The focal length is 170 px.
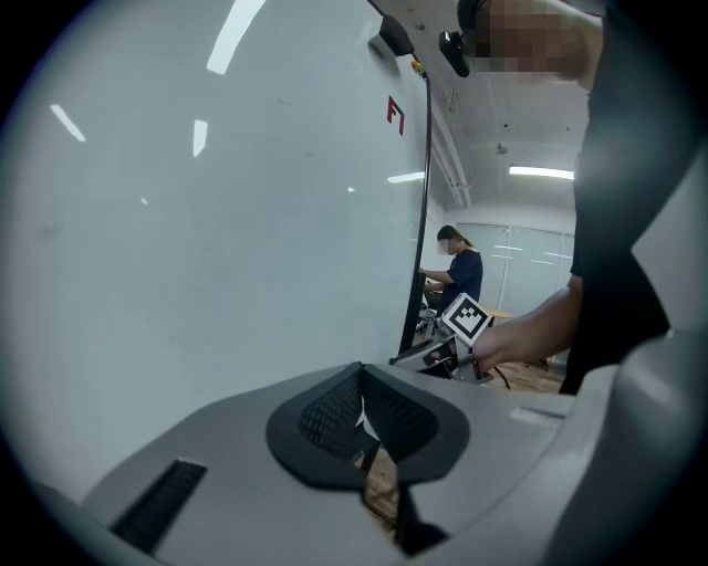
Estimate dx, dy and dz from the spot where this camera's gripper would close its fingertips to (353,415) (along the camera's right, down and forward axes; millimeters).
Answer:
(-9, 29, -22)

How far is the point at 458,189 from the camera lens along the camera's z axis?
2392 mm

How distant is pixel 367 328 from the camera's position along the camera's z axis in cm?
23.2

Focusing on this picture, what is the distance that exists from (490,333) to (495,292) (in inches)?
136.26

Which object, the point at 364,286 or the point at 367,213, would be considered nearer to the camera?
the point at 367,213

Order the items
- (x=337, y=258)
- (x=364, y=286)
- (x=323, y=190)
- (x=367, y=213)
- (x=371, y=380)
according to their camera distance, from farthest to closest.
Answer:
(x=364, y=286) → (x=367, y=213) → (x=337, y=258) → (x=323, y=190) → (x=371, y=380)

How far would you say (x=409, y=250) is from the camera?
291 mm

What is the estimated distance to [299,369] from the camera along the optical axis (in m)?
0.151

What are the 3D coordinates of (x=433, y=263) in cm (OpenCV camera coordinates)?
(143.8, -34.9, 293.4)

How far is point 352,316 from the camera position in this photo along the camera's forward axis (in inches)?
7.92

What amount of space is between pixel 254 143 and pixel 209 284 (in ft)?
0.330

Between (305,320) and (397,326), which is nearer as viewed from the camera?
(305,320)

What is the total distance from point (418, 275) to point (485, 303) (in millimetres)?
3477

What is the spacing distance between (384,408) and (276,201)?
15.2cm

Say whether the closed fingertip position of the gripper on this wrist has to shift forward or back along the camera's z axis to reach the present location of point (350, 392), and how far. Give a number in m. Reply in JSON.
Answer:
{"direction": "back", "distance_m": 0.023}

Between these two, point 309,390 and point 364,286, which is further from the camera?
point 364,286

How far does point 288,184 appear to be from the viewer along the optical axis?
4.42 inches

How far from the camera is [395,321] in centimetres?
29.8

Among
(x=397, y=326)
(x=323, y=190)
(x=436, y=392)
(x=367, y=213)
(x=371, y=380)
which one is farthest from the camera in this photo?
(x=397, y=326)

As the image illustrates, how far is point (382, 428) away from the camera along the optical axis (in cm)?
7.9

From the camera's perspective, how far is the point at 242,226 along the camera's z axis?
95 mm

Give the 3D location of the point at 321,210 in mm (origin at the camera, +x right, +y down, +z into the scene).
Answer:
(-31, -64, 140)

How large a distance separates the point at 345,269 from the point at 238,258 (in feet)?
0.343

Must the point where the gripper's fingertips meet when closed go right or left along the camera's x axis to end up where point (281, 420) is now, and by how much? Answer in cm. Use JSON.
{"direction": "left", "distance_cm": 3.7}

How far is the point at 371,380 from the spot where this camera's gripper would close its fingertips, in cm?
2.0

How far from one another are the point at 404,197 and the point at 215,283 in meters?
0.269

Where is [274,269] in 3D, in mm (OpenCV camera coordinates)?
(-61, -10, 119)
